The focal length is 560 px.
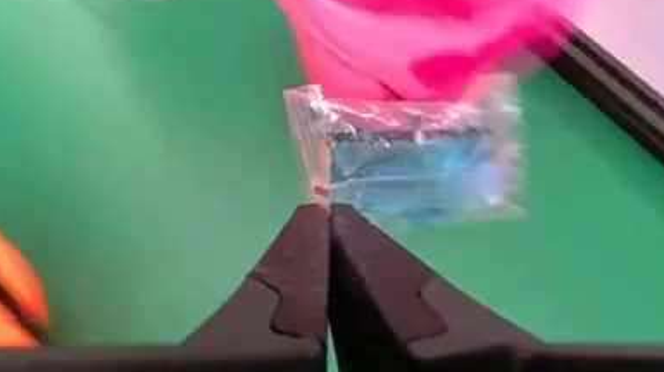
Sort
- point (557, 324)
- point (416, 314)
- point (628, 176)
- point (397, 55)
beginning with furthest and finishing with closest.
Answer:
point (628, 176) → point (557, 324) → point (397, 55) → point (416, 314)

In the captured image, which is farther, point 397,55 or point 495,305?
point 495,305

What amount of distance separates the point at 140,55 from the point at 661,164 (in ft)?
1.05

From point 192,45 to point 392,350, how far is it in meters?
0.33

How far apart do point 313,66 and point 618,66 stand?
0.596 ft

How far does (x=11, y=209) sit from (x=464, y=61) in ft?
0.86

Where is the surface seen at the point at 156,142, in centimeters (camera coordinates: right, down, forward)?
(-10.7, -2.7, 33.1)

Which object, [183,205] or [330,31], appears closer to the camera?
[330,31]

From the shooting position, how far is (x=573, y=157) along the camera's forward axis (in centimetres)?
33.6

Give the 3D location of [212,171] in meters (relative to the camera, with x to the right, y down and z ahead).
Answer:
(-0.071, -0.009, 0.325)

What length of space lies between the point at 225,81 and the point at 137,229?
10.8cm

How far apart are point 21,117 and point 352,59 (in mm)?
220

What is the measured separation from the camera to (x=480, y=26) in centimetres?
23.1

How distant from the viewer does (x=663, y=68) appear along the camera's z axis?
4.441ft

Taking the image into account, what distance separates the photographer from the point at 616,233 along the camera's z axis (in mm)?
319

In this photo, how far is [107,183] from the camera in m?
0.32

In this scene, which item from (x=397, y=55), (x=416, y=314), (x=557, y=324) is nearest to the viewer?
(x=416, y=314)

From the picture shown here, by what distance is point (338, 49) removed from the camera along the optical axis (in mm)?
256

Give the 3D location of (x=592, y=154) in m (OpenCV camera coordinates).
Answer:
(0.147, -0.019, 0.337)

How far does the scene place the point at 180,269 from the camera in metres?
0.30

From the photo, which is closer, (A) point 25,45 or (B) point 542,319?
(B) point 542,319

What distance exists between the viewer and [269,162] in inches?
12.93

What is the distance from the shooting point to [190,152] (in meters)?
0.33
